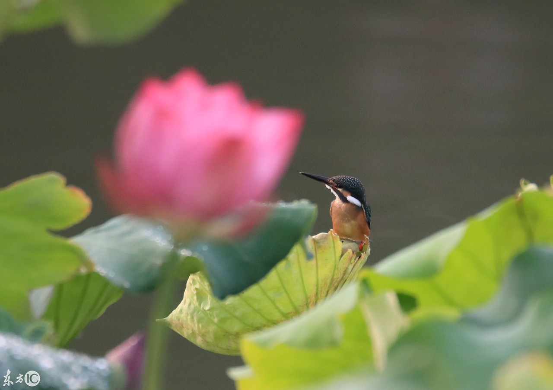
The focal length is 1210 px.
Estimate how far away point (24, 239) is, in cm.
107.2
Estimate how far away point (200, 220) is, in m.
0.91
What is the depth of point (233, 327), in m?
1.29
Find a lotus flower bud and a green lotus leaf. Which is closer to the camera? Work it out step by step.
Lotus flower bud: pixel (197, 150), depth ≈ 90.1 cm
Green lotus leaf: pixel (265, 295), depth ≈ 126.0 cm
Compare the depths: 90.1 < 126.0
Closer to the camera: lotus flower bud
